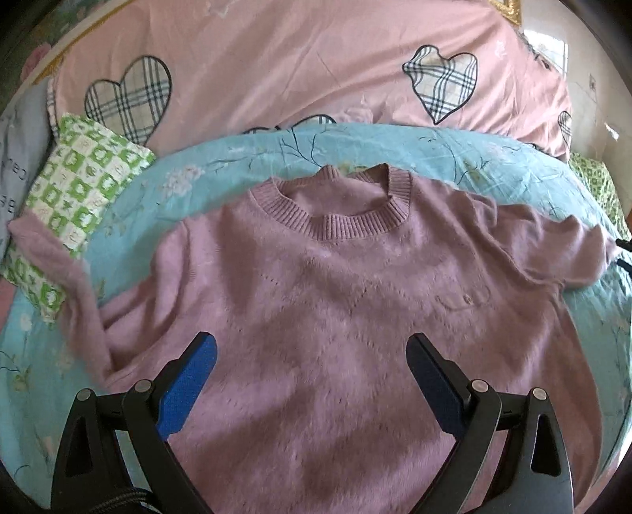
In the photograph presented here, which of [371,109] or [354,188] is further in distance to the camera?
[371,109]

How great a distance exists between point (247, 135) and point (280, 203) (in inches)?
7.97

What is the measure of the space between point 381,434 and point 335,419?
37mm

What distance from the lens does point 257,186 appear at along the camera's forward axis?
283 mm

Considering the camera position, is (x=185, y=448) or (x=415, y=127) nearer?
(x=185, y=448)

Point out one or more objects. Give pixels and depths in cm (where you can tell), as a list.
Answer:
- turquoise flowered bedspread (245, 158): 34.4 cm
- mauve knitted sweater (335, 308): 21.4 cm
- grey printed pillow (15, 158)
- green checked pillow (79, 189)

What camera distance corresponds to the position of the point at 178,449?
0.432 ft

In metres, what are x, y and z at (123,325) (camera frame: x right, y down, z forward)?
(-0.206, 0.066, 0.202)

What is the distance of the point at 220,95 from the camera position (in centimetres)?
31.0

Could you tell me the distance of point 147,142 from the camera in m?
0.349

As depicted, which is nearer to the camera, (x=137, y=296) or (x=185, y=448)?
(x=185, y=448)

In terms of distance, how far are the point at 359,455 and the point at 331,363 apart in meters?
0.079

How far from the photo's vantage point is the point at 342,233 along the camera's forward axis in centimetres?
25.8

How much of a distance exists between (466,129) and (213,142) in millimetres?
545

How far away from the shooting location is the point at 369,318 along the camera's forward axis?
0.683 ft

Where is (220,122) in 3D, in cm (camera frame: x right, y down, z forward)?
(-16.2, -25.1, 35.6)

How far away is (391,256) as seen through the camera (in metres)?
0.244

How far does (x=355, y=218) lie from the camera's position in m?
0.268
